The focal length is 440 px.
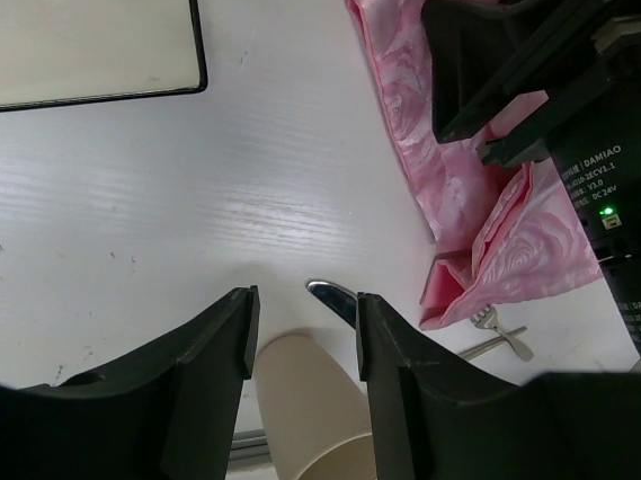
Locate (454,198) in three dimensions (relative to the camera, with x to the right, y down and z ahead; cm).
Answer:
(9.6, -2.9, 31.8)

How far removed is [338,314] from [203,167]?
0.165 m

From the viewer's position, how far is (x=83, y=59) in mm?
194

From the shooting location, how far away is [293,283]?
12.28 inches

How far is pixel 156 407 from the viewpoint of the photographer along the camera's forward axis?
0.225 ft

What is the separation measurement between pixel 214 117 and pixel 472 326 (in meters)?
0.335

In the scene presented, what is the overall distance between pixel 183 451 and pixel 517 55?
163 millimetres

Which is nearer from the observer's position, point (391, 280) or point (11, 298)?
point (11, 298)

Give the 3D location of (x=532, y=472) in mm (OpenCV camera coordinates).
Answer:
(18, 19, 36)

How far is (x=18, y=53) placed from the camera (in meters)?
0.184

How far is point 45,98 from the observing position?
19.6 cm

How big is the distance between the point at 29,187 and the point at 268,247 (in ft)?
0.437

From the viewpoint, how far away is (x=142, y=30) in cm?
19.8

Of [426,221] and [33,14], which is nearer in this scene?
[33,14]

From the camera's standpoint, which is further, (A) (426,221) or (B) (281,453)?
(A) (426,221)

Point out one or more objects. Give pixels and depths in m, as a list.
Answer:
- plate (74, 33): 0.188 m

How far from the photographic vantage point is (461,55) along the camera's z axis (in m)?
0.205

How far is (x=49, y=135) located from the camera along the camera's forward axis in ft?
0.670
